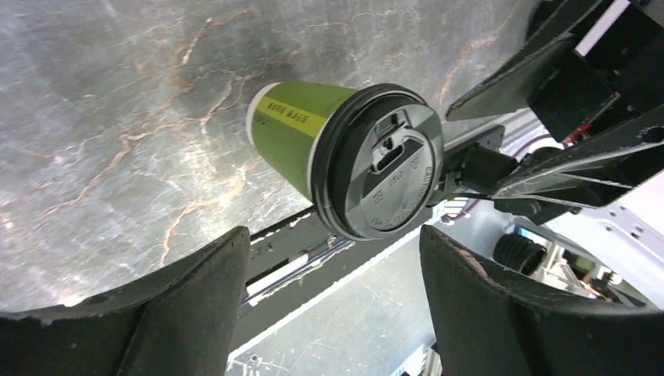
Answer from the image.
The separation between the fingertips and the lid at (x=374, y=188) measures 43mm.
